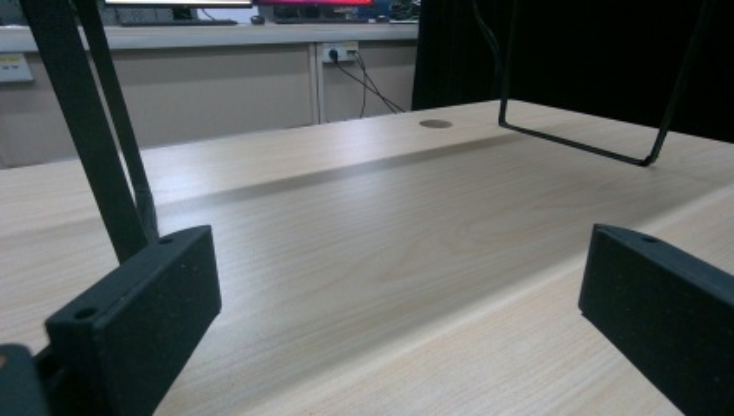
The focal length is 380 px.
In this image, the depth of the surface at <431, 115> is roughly 62.8 centimeters.
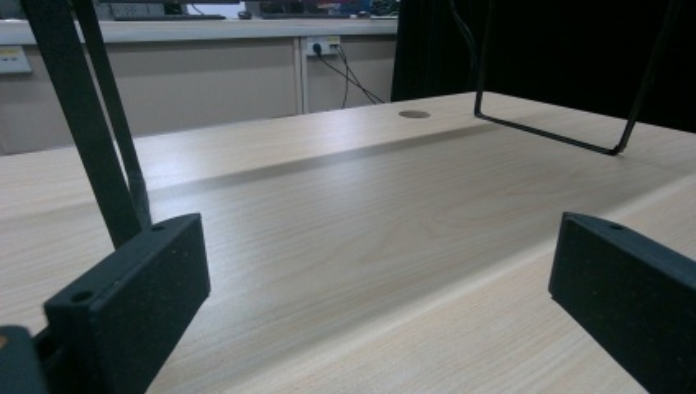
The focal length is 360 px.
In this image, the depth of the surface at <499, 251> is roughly 24.1 centimeters.
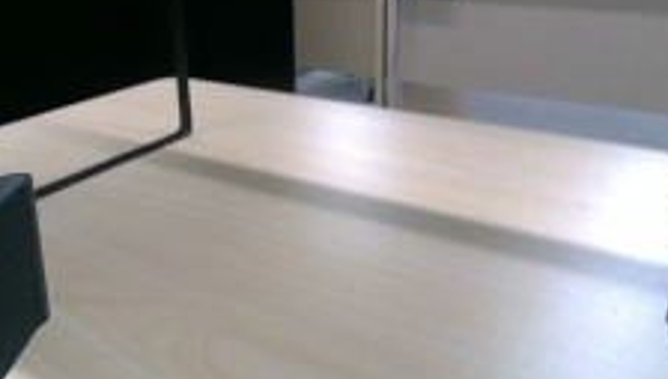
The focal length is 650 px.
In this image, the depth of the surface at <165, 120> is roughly 54.3 centimeters.
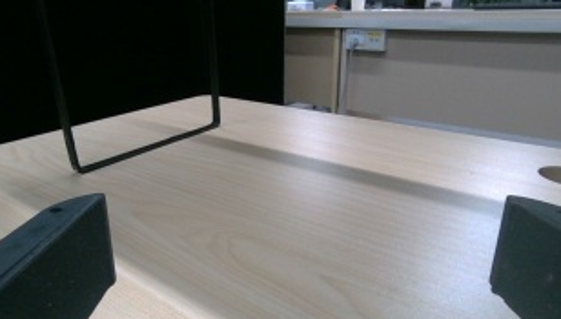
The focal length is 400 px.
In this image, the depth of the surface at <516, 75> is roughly 145.8 centimeters.
